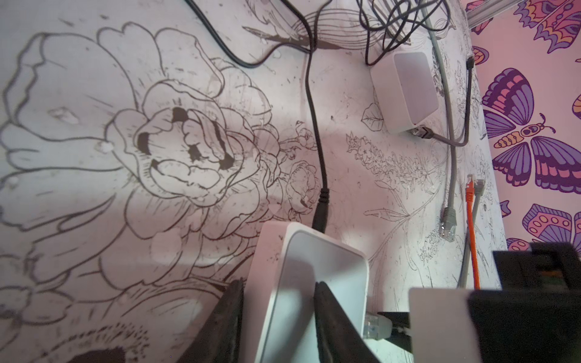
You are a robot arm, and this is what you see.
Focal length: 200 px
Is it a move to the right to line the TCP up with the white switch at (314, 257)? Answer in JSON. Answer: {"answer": true}
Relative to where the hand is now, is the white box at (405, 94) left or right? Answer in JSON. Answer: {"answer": "right"}
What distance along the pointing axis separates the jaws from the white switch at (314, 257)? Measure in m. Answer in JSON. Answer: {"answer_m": 0.010}
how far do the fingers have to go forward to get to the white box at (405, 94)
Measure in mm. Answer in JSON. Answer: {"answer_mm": 141}
